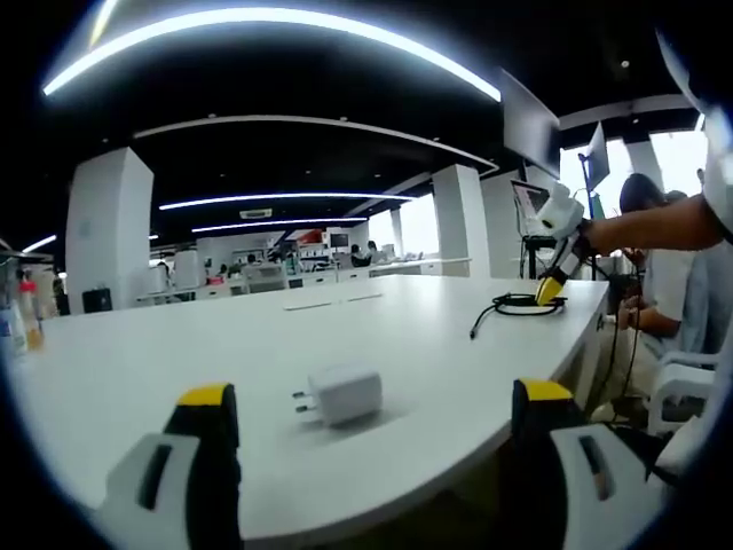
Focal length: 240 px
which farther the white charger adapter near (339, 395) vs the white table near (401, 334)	the white table
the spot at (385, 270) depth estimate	3481 mm
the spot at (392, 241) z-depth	6015 mm
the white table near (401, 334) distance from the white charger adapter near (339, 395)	218 mm
